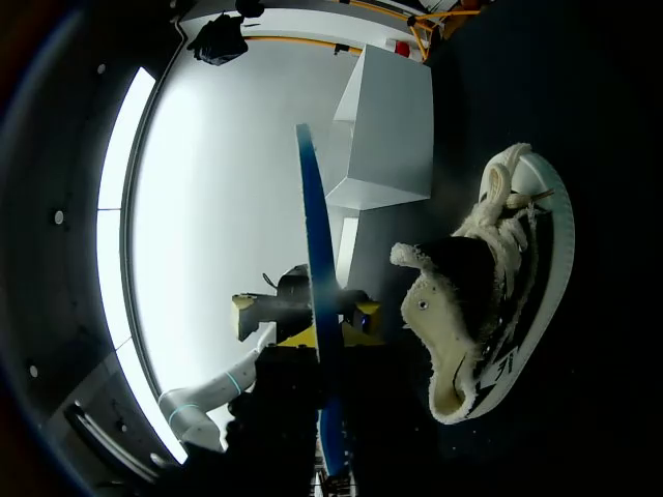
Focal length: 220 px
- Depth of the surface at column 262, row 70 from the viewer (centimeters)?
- around 119.1 centimeters
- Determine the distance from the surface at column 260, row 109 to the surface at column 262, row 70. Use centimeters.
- around 36.1 centimeters
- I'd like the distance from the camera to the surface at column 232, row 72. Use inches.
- around 45.6 inches
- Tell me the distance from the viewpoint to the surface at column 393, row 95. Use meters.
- around 0.289 meters
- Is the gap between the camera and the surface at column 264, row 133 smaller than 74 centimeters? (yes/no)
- no
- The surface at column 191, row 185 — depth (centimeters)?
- around 132.6 centimeters
